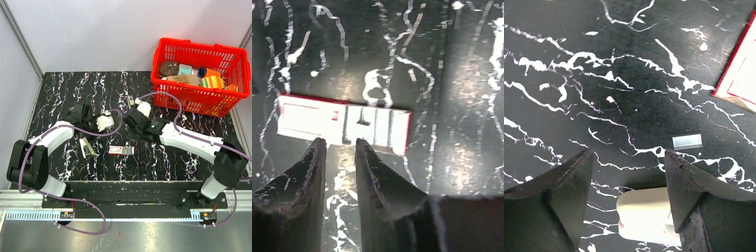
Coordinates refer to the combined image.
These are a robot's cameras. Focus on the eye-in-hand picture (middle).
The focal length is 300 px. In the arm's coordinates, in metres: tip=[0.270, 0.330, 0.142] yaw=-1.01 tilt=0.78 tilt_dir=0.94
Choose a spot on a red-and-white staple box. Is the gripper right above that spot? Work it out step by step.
Red-and-white staple box: pixel (344, 123)
Going straight down, the gripper lands at: (392, 109)
Offset right in the image ≈ -0.043 m
Offset up in the image ≈ -0.013 m
Image right, in the arm's axes = (cos(yaw), sin(yaw)) = (cos(-1.01), sin(-1.01)) = (0.532, -0.847)
Image up, in the arm's axes = (-sin(yaw), cos(yaw)) = (0.847, 0.532)
Move = offset right × image right + offset up × image up = -0.043 × (0.532, -0.847) + (-0.013) × (0.847, 0.532) = (-0.034, 0.030) m
Goal = tip + move = (0.270, 0.330) + (-0.034, 0.030) = (0.236, 0.360) m
Distance to move = √((-0.034)² + 0.030²) = 0.045 m
Lined up (within 0.02 m)? 0.045 ≥ 0.02, so no
